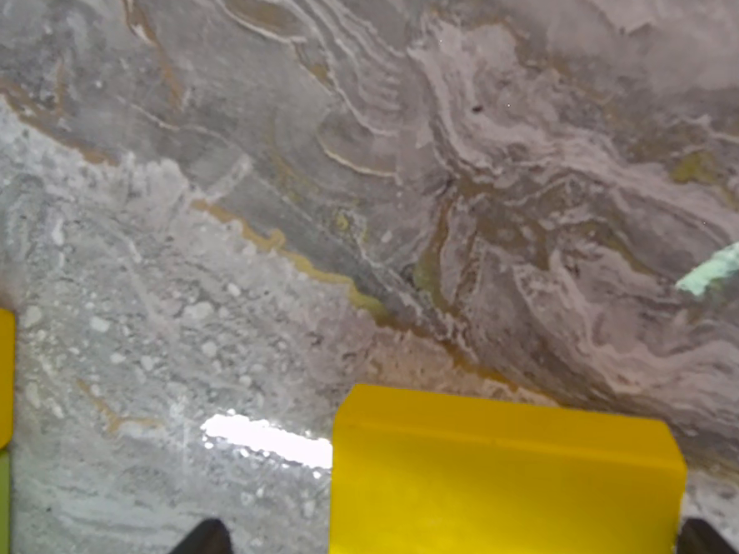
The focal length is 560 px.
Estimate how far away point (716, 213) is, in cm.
9.8
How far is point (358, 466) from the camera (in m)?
0.098
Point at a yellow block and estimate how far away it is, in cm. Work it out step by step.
Position in the image: (491, 499)
Edges: (332, 477), (676, 526)
Size in the image = √((676 - 332)² + (526 - 477)²) = 347 px
True size ≈ 5.9 cm
Distance = focal length × true size / size in the image = 560 × 5.9 / 347 = 9.5 cm
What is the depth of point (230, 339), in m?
0.114
